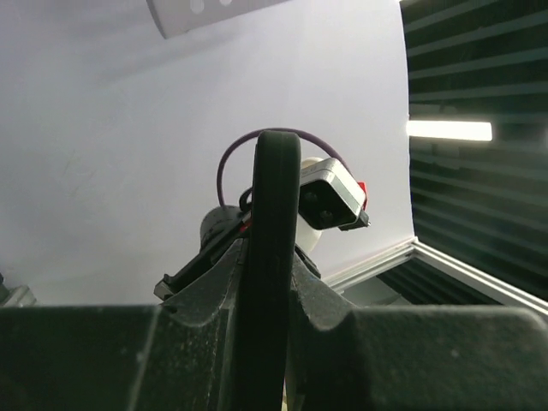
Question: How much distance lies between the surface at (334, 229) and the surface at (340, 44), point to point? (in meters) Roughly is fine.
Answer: Just about 0.43m.

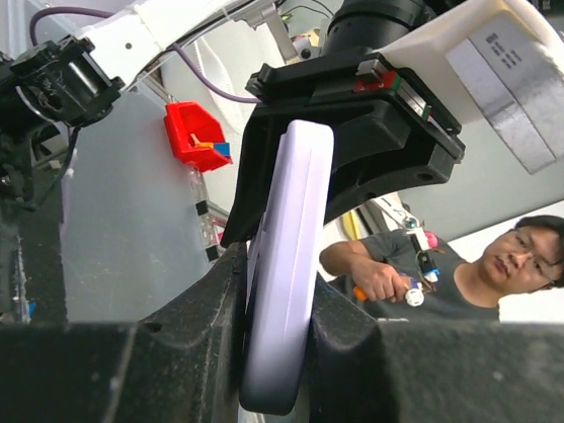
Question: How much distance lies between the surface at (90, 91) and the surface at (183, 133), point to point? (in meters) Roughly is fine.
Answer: Just about 0.44m.

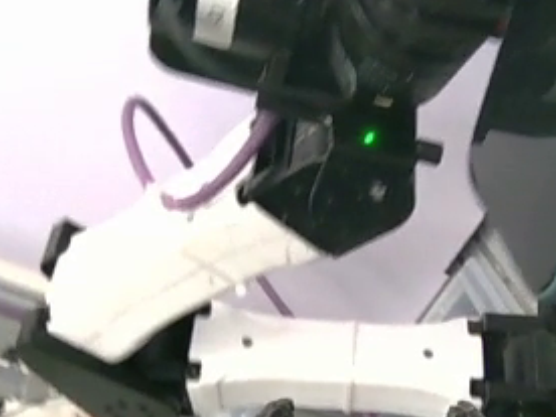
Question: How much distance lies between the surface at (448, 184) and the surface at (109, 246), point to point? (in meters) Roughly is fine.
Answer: Just about 0.45m.

